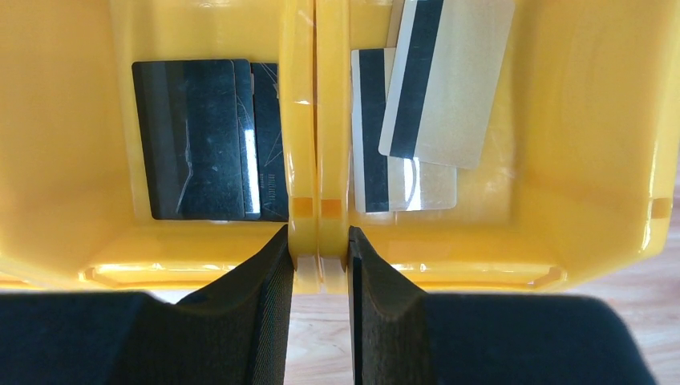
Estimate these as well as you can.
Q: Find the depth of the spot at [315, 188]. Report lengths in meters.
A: around 0.12 meters
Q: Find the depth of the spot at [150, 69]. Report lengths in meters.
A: around 0.19 meters
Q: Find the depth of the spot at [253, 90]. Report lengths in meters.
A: around 0.19 meters
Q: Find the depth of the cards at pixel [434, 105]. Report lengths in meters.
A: around 0.19 meters
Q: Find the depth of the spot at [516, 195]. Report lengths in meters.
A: around 0.21 meters
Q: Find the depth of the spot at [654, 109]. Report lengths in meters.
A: around 0.14 meters
